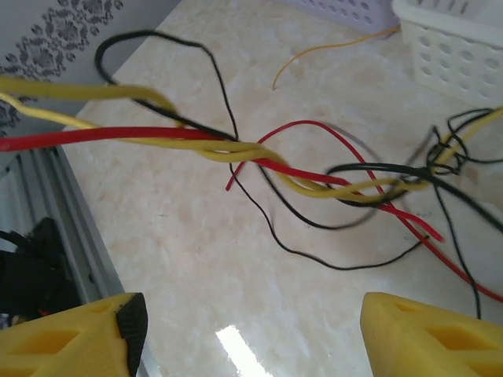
Operator: Trimming one side off the image so that the part of the lilac basket at (367, 16) is cut out, which side goes, the right or left?
Robot: right
Operator: Suppose a robot must pull the white basket at (454, 35), not push it, so it lines up with the image centre. Which side of the white basket at (454, 35) should the gripper hold, right or left?
Robot: left
Operator: Which way should the camera pan to bring the lilac basket at (367, 16) to the middle of the frame: right or left?
Robot: right
